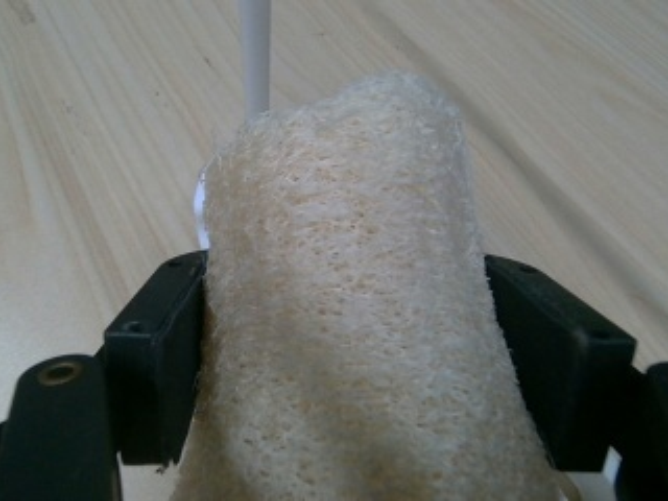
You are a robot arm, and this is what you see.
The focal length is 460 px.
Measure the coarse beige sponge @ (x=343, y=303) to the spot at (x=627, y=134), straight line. About 19.1 centimeters.
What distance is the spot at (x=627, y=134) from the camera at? About 20.4 centimeters.
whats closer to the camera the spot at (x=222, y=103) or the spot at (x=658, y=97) The spot at (x=222, y=103).
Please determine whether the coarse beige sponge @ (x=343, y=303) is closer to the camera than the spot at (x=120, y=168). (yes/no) Yes.
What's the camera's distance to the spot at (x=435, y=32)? About 21.5 centimeters.
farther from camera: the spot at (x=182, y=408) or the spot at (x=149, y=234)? The spot at (x=149, y=234).
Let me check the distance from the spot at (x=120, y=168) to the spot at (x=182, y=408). About 11.7 centimeters.
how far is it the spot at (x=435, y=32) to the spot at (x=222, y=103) About 10.7 centimeters.
